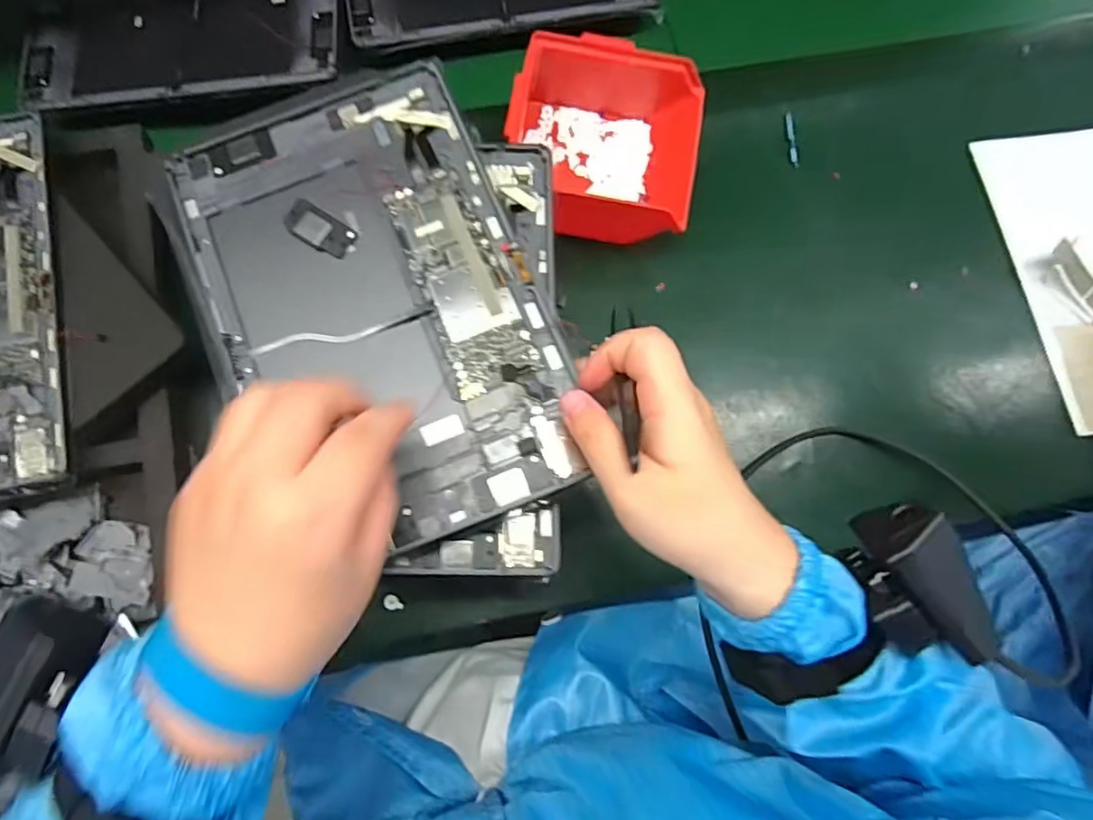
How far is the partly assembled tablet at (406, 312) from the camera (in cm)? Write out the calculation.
Edges: (306, 96), (466, 531)
Actual span ≈ 24.9 cm
Span in pixels = √((466 - 306)² + (531 - 96)²) = 463 px
Focal length ≈ 590 px
Distance = focal length · actual span / span in pixels = 590 · 24.9 / 463 = 31.7 cm
